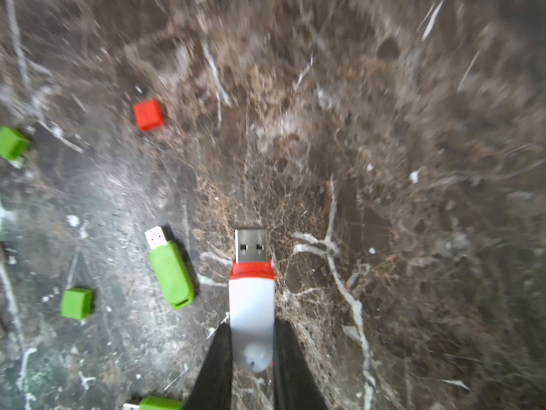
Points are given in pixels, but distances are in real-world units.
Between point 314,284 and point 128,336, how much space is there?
14.3 cm

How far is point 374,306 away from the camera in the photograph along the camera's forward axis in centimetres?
16.9

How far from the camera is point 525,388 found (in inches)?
6.75

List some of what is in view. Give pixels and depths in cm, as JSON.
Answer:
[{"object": "usb drive", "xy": [252, 301], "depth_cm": 8.8}, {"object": "tabletop", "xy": [424, 178], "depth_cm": 17.1}]

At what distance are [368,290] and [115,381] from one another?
196 millimetres

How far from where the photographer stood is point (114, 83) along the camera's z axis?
0.539ft

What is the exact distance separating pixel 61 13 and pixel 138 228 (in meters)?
0.167

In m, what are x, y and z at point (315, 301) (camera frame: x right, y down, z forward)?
(0.030, 0.064, 0.167)

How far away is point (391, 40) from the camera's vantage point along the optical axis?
6.72 inches

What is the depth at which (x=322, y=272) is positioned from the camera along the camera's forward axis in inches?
6.60

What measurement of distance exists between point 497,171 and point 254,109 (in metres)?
0.174

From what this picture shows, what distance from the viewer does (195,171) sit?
166mm

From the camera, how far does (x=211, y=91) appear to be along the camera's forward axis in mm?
166

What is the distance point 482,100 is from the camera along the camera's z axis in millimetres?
172

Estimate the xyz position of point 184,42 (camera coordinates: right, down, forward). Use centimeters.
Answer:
(-6.7, -11.4, 16.6)
